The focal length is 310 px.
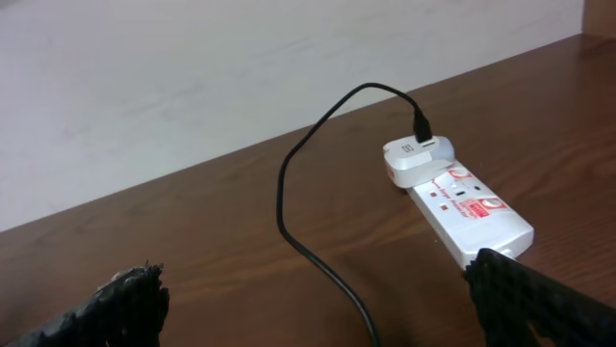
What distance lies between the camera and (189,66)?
54.5cm

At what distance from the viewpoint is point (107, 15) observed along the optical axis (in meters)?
0.498

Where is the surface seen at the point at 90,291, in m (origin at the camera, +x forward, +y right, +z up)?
(0.405, -0.280, -0.156)

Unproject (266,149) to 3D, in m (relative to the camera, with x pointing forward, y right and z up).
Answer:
(0.592, -0.073, 0.042)

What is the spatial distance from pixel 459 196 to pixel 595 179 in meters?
0.131

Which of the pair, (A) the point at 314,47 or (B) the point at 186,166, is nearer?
(A) the point at 314,47

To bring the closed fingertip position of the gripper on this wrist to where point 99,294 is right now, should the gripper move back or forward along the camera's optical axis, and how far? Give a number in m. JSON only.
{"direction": "back", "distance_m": 0.022}

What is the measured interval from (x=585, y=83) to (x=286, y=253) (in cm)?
47.9

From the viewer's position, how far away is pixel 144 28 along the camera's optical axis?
1.676 ft

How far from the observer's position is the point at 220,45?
534 mm

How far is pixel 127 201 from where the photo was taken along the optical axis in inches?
23.64

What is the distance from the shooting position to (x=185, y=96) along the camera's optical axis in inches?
22.47

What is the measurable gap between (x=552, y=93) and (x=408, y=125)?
0.200 meters

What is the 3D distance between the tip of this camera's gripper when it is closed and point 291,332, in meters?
0.203

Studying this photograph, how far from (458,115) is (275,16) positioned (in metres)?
0.335

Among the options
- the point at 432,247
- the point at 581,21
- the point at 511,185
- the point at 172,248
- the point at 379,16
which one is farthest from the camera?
the point at 581,21

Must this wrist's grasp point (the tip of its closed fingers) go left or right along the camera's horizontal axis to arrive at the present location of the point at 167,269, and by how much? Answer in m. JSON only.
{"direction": "left", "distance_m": 0.173}

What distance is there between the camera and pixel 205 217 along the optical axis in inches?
18.32

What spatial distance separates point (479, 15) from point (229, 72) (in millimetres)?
455

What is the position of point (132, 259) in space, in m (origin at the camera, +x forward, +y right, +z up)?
(0.436, -0.242, -0.123)

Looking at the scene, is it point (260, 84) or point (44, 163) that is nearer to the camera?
point (260, 84)

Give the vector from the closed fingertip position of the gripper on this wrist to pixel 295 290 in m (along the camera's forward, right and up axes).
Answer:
(0.208, -0.008, -0.080)

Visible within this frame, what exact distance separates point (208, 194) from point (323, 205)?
224 mm

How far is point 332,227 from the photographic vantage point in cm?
36.1

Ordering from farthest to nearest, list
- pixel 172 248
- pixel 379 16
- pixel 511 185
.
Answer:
pixel 379 16
pixel 172 248
pixel 511 185

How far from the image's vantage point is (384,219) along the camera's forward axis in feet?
1.129

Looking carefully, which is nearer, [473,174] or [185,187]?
[473,174]
